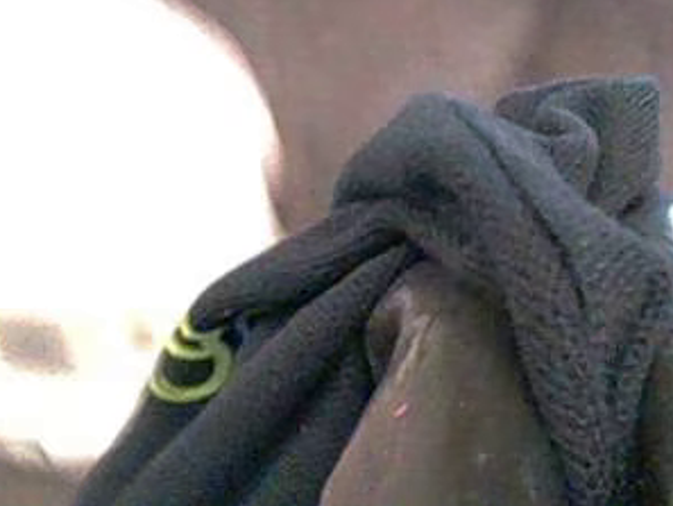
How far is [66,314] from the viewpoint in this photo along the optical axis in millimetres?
524

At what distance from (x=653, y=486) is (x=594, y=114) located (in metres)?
0.060

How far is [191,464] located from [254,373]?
0.012 metres

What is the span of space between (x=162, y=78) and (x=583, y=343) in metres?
0.576

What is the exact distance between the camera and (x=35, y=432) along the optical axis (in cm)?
57.4

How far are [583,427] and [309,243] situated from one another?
0.177 ft

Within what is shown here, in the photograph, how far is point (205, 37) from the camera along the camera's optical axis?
0.638 meters

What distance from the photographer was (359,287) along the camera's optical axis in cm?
9.9

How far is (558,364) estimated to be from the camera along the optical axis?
0.061m

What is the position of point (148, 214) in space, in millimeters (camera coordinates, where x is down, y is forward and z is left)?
(-22, 517, 103)

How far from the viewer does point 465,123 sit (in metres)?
0.096

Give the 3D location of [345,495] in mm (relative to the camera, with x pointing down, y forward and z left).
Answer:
(16, 62, -1)

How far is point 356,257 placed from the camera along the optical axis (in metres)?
0.103

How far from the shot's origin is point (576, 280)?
0.211ft

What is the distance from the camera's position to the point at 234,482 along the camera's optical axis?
9.3 centimetres

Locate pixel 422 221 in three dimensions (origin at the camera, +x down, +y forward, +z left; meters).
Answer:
(-0.003, 0.093, -0.009)
